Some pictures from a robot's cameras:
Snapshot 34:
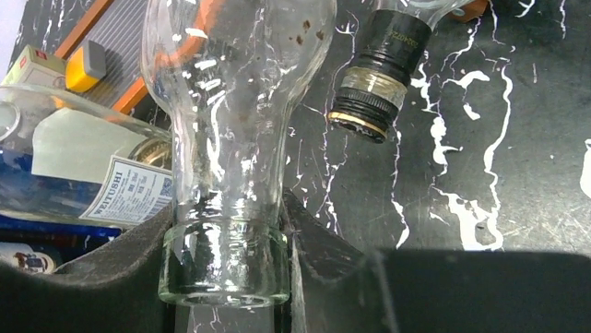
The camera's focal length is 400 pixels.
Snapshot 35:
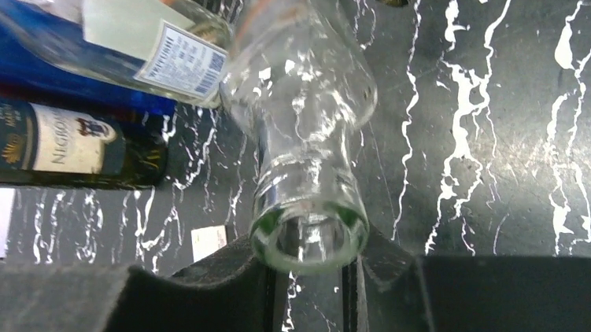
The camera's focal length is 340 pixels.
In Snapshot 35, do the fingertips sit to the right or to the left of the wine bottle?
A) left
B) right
B) right

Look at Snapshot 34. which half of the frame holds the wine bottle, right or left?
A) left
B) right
A) left

